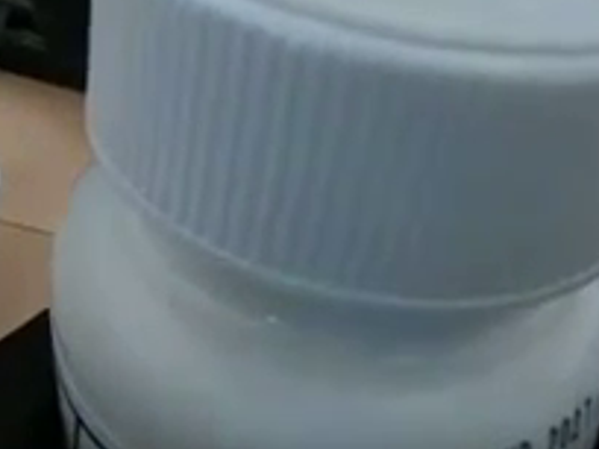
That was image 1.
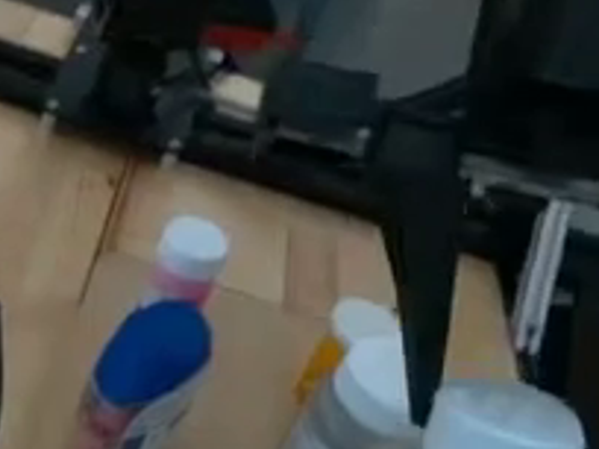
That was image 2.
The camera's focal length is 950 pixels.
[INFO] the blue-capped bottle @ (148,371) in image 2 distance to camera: 45.3 centimeters
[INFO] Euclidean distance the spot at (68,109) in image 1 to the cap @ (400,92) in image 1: 65.1 centimeters
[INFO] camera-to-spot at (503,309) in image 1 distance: 6.7 centimeters
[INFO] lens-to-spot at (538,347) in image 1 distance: 7.4 centimeters
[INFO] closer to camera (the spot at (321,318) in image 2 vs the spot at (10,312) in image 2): the spot at (10,312) in image 2
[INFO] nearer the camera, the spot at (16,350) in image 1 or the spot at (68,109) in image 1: the spot at (16,350) in image 1
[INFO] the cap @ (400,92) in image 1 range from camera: 5.6 centimeters
